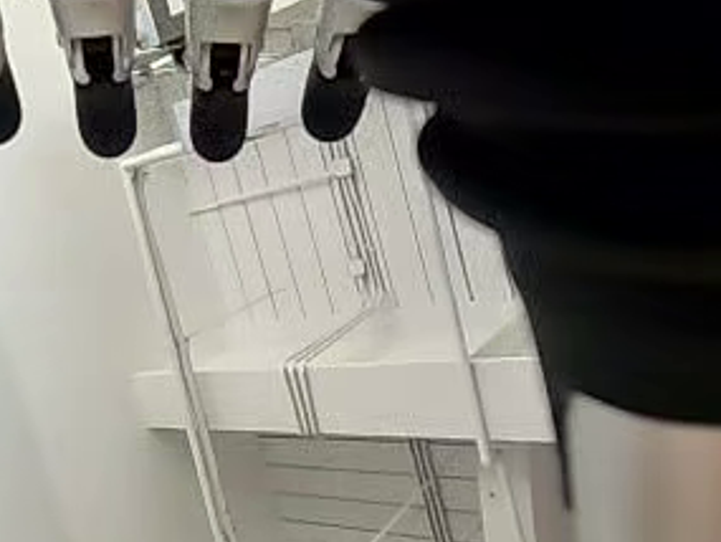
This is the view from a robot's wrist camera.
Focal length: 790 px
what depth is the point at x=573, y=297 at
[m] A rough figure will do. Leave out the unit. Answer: 0.07
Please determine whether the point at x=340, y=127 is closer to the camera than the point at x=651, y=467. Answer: No.
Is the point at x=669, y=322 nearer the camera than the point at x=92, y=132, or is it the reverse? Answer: point at x=669, y=322
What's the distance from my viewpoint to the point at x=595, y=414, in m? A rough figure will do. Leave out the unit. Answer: 0.08
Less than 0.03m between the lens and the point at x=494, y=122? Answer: No.
